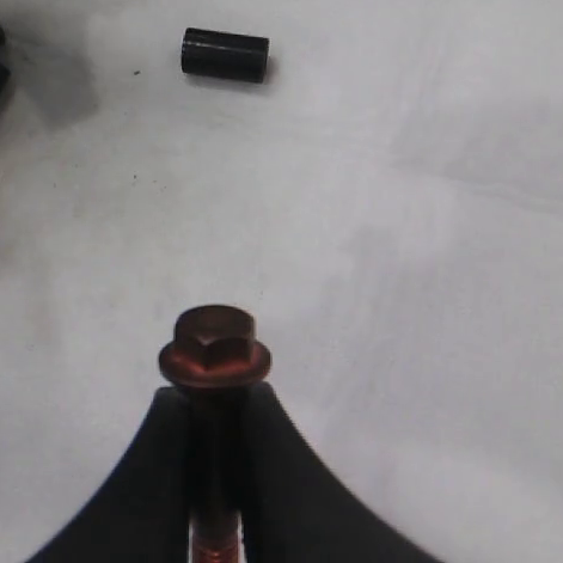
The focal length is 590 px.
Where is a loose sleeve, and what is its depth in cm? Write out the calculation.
Pixel: (226, 55)
Edges: (182, 50), (266, 61)
Size in the image = √((266 − 182)² + (61 − 50)²) = 85 px
True size ≈ 3.3 cm
Depth = focal length × true size / size in the image = 590 × 3.3 / 85 = 22.9 cm
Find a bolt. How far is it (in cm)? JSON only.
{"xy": [214, 346], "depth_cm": 9.1}
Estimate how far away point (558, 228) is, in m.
0.227
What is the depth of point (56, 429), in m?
0.225
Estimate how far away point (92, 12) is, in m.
0.245
